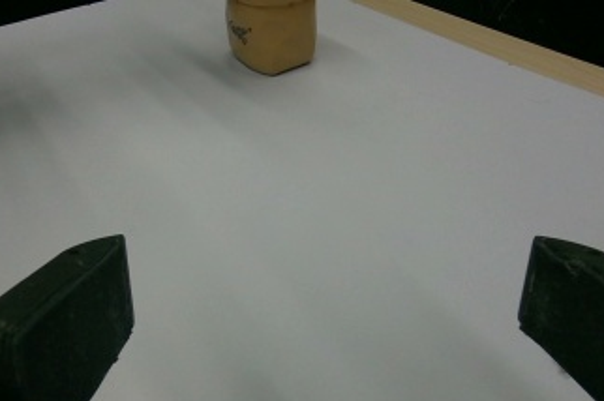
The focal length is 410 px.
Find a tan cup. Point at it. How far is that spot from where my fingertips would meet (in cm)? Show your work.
Where the fingertips would meet: at (322, 248), depth ≈ 11.2 cm
Tan cup: at (269, 23), depth ≈ 32.0 cm
Ahead = object depth - fingertip depth = 32.0 - 11.2 = 20.8 cm
Right of the fingertips ≈ -2.5 cm
Down from the fingertips ≈ -16.5 cm
Distance = sqrt(ahead^2 + right^2 + down^2) = sqrt(20.8^2 + (-2.5)^2 + (-16.5)^2) = 26.7 cm
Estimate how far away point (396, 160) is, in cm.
27.0
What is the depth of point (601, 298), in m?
0.072
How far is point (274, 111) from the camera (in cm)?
31.5
